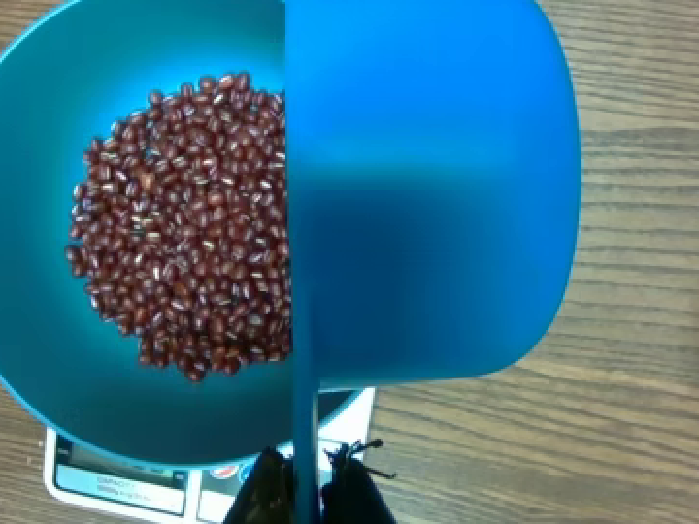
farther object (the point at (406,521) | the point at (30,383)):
the point at (406,521)
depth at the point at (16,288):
9.3in
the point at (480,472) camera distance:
12.2in
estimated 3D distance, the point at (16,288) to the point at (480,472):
8.9in
